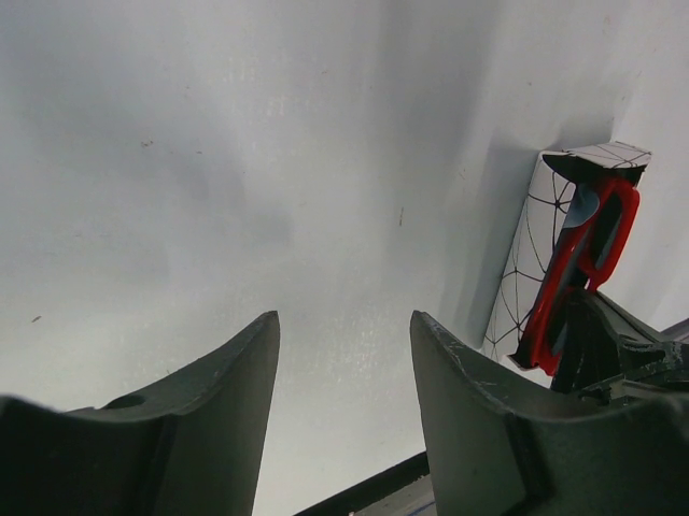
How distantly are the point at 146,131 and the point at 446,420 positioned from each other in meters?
0.121

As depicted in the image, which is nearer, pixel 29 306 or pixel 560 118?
pixel 29 306

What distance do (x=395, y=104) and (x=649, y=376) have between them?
15.6 centimetres

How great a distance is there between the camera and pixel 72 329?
0.150 meters

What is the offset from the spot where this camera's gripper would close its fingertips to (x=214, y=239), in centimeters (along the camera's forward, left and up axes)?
(1.2, 4.9, 2.6)

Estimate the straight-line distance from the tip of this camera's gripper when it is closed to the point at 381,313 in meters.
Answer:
0.091

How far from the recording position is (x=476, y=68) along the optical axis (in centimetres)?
18.5

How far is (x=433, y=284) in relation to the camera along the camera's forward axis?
0.249 m

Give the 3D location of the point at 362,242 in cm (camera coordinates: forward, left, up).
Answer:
(20.2, -0.7, 0.9)

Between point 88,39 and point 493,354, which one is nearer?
point 88,39

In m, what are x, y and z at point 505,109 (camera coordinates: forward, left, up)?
(0.207, -0.078, 0.075)

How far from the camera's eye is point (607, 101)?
9.74 inches

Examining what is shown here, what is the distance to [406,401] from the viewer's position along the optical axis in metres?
0.304

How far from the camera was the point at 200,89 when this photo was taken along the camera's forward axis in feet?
0.437

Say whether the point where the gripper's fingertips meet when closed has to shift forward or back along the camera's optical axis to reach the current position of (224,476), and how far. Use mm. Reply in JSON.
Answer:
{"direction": "back", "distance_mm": 64}

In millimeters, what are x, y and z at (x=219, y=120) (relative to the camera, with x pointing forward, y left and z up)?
(141, 43, 47)

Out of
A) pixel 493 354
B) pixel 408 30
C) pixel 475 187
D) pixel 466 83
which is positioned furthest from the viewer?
pixel 493 354

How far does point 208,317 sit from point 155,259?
3.7 centimetres

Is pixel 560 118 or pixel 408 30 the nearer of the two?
pixel 408 30

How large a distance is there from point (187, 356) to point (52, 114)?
4.19 inches

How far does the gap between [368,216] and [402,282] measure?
0.053 m

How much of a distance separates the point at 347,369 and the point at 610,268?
0.172 metres

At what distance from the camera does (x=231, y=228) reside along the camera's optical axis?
163mm

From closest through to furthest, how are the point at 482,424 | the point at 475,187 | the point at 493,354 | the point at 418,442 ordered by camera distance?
1. the point at 482,424
2. the point at 475,187
3. the point at 493,354
4. the point at 418,442

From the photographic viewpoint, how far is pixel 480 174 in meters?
0.221

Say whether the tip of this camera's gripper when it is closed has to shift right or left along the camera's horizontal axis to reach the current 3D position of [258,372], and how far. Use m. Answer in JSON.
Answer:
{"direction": "left", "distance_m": 0.023}

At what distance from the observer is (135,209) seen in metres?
0.141
